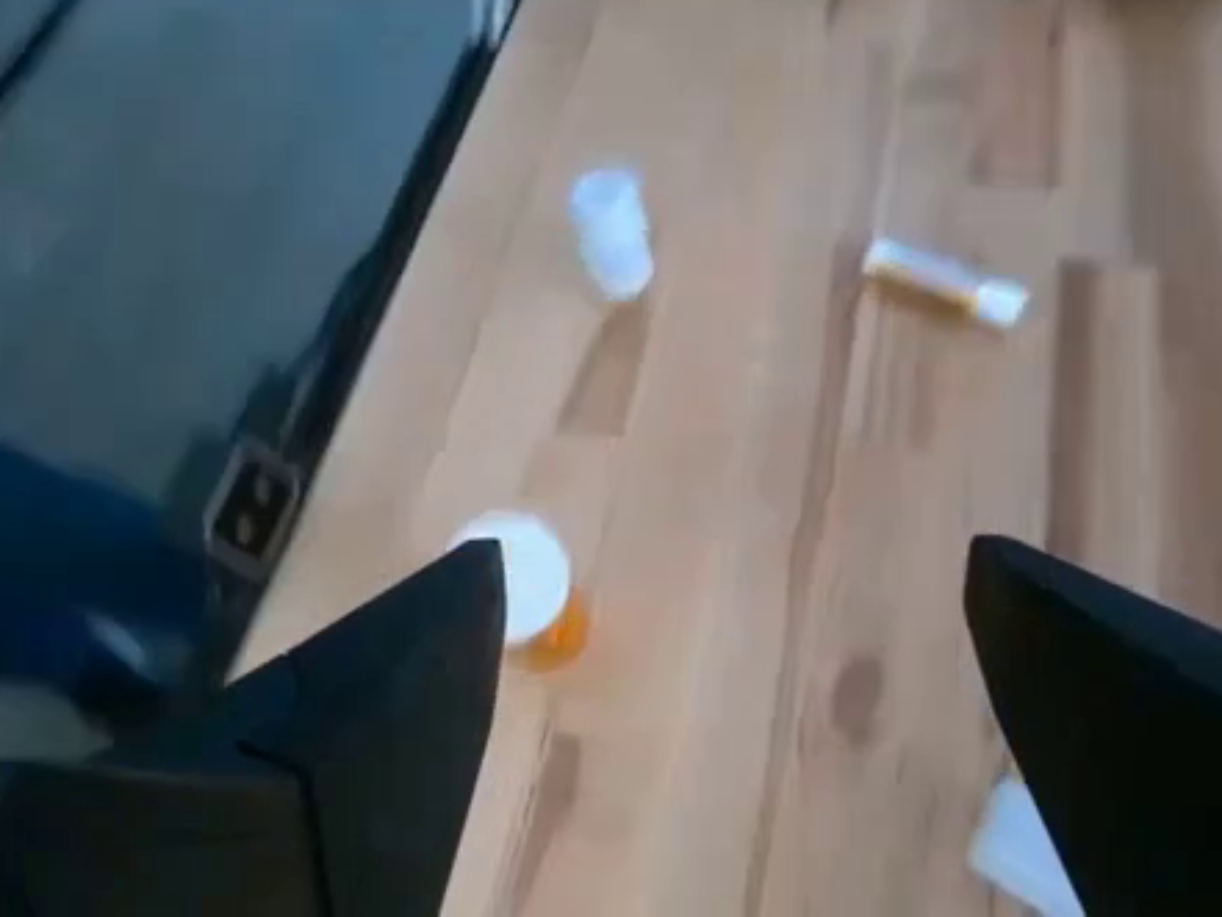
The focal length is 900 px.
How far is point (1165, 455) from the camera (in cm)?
37.4
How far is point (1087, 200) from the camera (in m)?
0.435
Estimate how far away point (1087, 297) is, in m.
0.411
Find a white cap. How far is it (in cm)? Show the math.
Position in the image: (538, 566)
Edge pixels: (487, 514), (550, 622)
Size in pixels = √((550 − 487)² + (622 − 514)²) = 125 px
Physical size ≈ 4.5 cm
Depth = focal length × physical size ÷ size in pixels = 900 × 4.5 ÷ 125 = 32.4 cm
